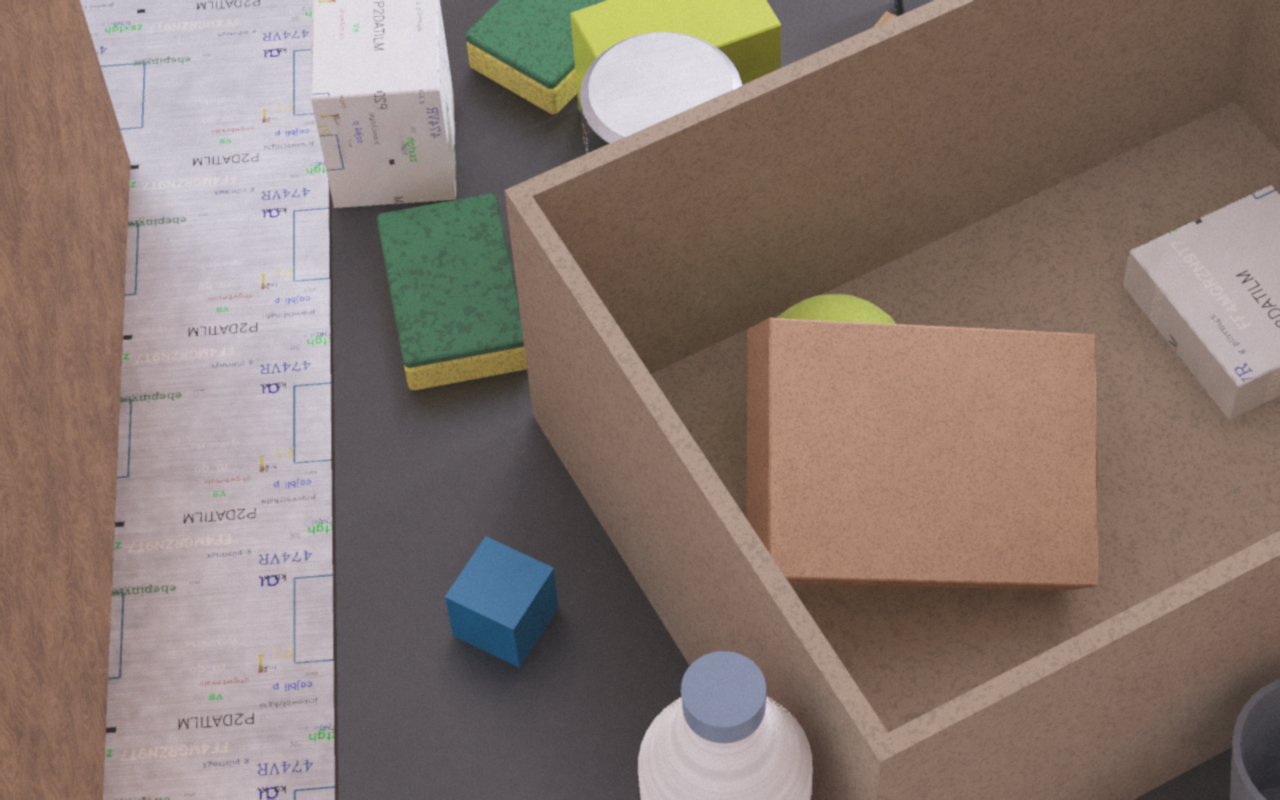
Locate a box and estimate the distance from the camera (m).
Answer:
(1219, 298), 1.221 m

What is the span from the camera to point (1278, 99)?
4.210ft

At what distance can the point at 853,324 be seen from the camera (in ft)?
3.689

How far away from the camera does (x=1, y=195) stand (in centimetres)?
171.5

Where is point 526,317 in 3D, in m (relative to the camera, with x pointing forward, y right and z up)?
(1.160, -0.050, 0.036)

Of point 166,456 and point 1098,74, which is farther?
point 166,456

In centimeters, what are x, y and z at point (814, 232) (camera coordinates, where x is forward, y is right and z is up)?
(122.1, 8.1, 7.8)

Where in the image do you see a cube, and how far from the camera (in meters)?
(502, 601), 1.142 meters

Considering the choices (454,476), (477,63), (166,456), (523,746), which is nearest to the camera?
(523,746)

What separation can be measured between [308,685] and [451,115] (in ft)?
2.352

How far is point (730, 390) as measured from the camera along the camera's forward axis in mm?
1237

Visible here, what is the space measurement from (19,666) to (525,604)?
0.624 meters

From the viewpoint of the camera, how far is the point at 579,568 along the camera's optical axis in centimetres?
119.0

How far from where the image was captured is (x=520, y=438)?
4.035 feet

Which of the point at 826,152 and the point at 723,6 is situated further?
the point at 723,6

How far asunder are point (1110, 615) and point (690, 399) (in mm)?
219

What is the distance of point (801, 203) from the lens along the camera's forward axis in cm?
119.8

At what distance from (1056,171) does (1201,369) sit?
131 millimetres

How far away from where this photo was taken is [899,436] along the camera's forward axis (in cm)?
112.3
